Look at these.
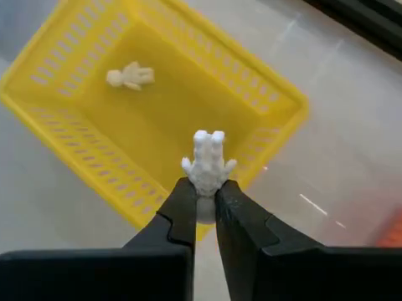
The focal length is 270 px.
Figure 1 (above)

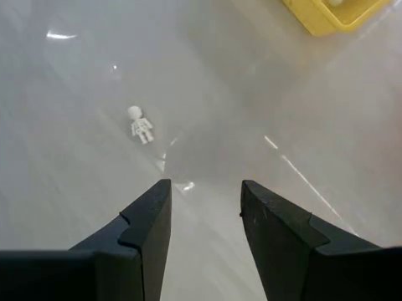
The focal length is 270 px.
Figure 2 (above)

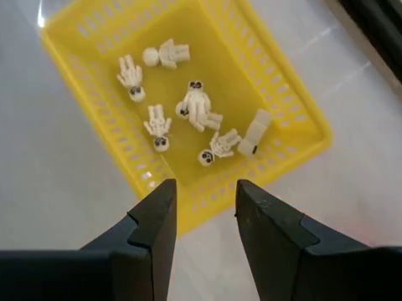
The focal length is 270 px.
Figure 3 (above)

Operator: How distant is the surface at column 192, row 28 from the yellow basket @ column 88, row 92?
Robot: The distance is about 0.092 meters.
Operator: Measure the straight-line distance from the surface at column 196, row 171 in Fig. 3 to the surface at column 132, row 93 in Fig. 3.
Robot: Estimated: 0.076 meters.
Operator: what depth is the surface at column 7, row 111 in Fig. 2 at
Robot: The surface at column 7, row 111 in Fig. 2 sits about 0.252 meters away.
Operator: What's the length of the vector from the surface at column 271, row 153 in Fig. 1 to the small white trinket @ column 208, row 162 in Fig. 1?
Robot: roughly 0.051 meters
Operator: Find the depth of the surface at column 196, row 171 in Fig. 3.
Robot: 0.207 meters.
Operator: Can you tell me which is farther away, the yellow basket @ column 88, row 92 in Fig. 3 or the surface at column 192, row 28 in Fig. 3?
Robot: The surface at column 192, row 28 in Fig. 3 is farther.
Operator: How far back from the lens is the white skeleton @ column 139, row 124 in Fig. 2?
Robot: About 0.237 meters from the camera.
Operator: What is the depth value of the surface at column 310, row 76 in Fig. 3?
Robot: About 0.208 meters from the camera.
